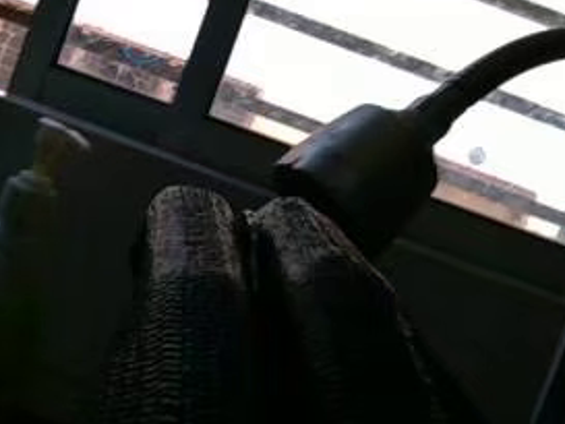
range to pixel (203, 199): 4 inches
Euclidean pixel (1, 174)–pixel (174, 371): 20 inches
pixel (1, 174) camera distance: 21 inches
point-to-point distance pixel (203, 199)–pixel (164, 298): 1 inch
